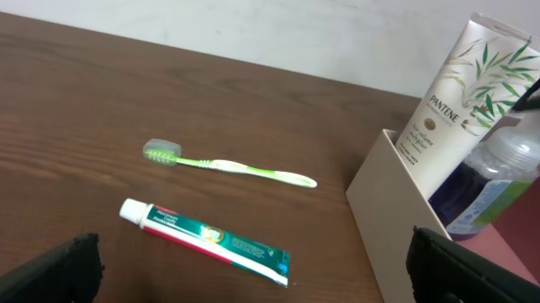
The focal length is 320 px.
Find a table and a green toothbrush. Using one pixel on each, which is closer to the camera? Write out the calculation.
Table: at (216, 287), depth ≈ 24.3 cm
Green toothbrush: at (226, 165), depth ≈ 34.8 cm
Depths: 24.3 < 34.8
Closer: table
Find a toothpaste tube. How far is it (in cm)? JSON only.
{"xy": [207, 240], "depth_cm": 25.7}
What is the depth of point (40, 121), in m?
0.342
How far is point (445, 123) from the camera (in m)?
0.247
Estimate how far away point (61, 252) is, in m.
0.079
